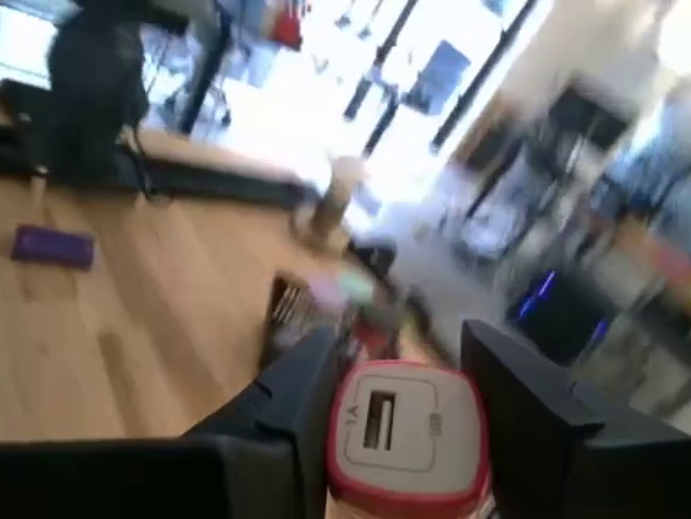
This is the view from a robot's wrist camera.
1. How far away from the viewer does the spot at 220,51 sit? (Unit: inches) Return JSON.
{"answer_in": 97.6}
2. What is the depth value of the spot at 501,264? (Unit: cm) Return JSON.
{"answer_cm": 330.1}
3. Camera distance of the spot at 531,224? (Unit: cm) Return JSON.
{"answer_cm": 321.5}
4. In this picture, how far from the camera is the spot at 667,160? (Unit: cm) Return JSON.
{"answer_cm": 283.4}
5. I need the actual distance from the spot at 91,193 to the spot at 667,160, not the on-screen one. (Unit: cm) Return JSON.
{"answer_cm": 330.9}
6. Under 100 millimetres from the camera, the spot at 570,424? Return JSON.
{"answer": true}
